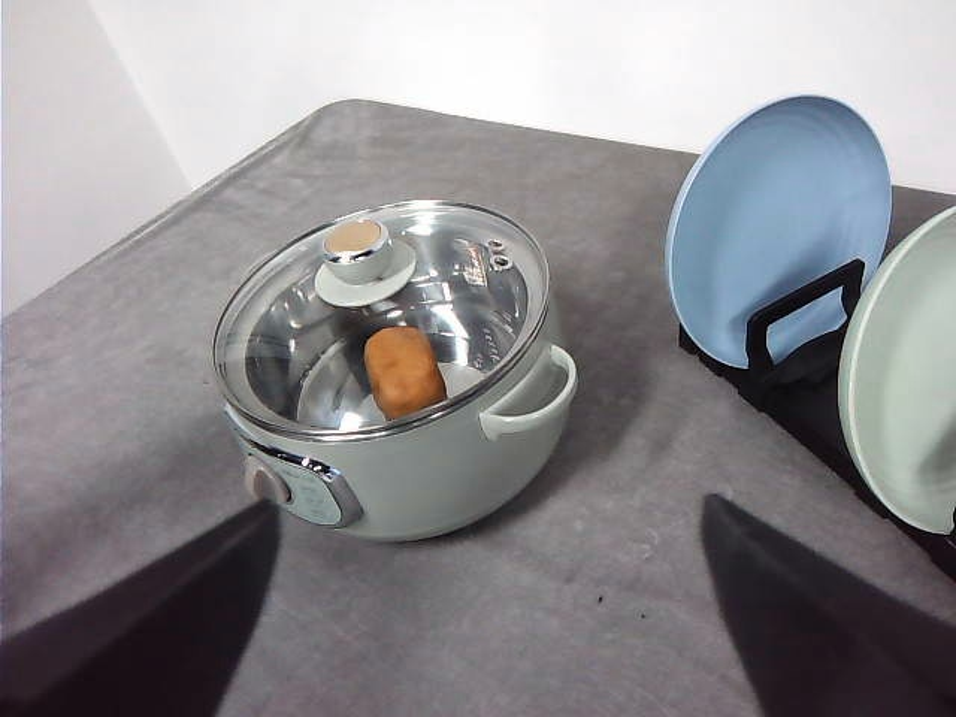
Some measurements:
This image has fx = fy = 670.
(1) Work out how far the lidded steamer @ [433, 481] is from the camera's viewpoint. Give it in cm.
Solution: 42.4 cm
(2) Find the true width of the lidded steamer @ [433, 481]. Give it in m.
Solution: 0.225 m
